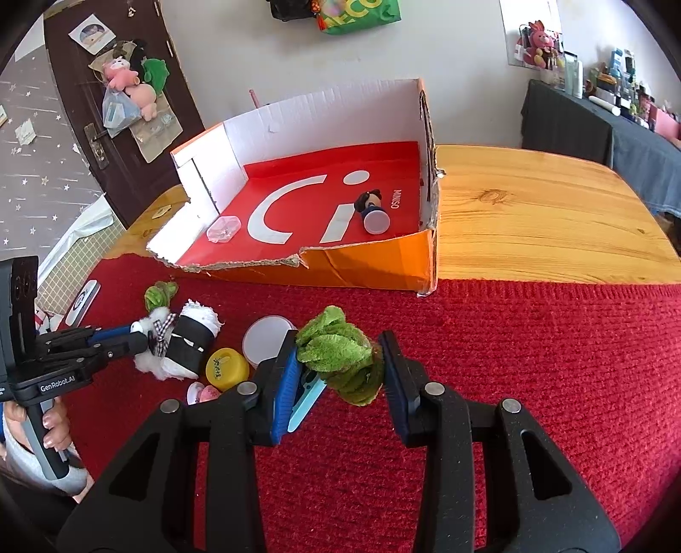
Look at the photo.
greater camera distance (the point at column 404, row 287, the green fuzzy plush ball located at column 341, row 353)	point at column 404, row 287
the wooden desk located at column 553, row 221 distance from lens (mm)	188
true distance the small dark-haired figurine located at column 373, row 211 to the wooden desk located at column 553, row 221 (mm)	183
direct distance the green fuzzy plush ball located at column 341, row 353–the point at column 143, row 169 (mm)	1531
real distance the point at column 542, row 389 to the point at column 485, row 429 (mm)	82
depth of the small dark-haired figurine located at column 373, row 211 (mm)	207
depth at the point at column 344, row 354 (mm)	96
